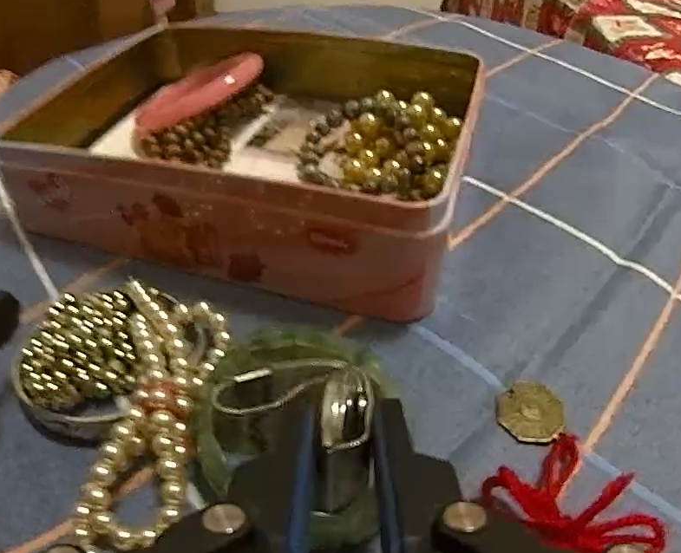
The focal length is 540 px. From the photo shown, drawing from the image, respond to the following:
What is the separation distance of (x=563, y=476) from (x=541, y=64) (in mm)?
325

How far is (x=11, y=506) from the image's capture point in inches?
4.92

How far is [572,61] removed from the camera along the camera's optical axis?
0.364 meters

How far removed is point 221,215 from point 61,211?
83 millimetres

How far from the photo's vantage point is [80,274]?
201 millimetres

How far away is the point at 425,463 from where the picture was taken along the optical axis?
0.092 meters

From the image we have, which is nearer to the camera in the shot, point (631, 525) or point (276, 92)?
point (631, 525)

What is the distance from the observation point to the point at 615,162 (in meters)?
0.265

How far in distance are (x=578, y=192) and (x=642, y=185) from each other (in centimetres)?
4.4

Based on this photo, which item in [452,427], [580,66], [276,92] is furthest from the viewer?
[580,66]

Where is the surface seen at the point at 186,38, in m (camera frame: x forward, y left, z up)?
(0.296, 0.095, 0.148)

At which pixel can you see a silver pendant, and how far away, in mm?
[345,414], 116 mm

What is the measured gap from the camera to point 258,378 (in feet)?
0.478

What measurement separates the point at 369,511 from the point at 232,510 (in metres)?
0.052

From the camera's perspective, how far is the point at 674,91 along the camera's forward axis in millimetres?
330

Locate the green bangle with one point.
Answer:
[265, 357]

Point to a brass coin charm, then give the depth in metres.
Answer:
[528, 409], 0.157 metres

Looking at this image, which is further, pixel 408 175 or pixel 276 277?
pixel 408 175

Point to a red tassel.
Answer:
[578, 510]

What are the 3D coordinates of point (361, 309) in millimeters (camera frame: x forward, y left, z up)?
(184, -7, -11)

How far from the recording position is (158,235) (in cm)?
19.3
